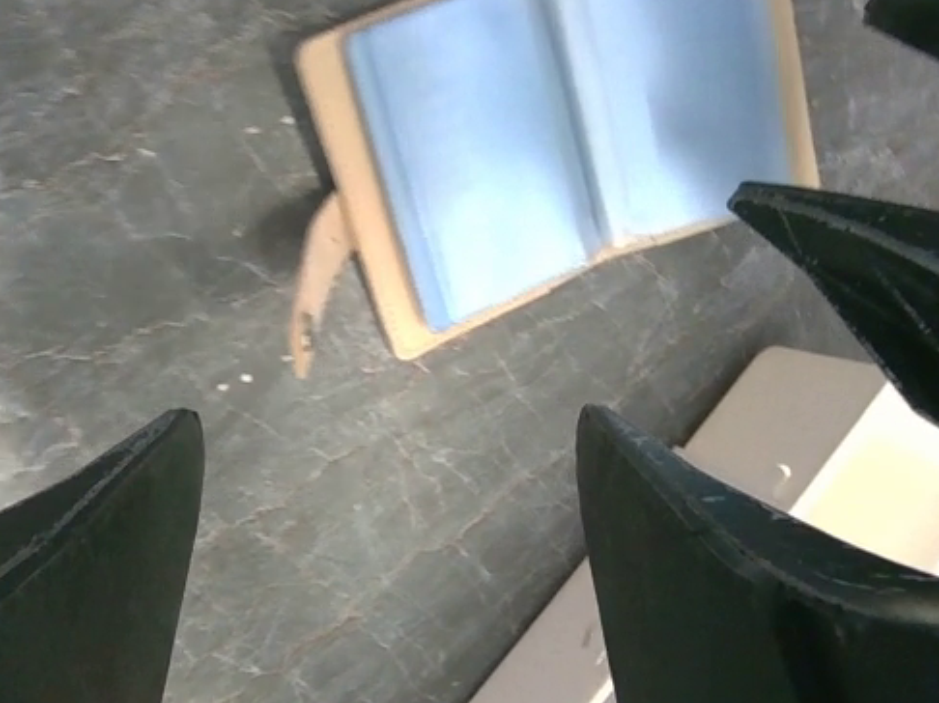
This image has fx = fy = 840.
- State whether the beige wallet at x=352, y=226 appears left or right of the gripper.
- Left.
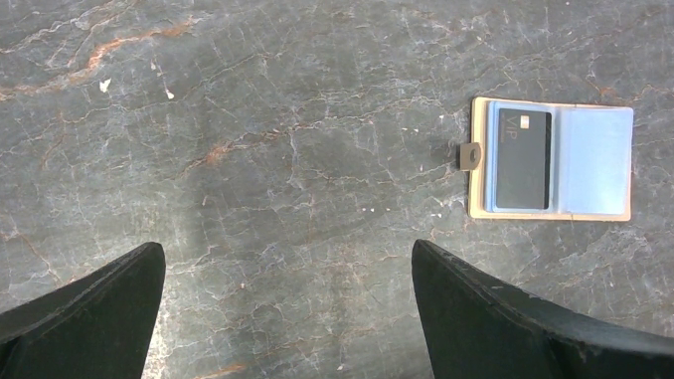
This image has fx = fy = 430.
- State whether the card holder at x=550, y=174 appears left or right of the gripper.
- Right.
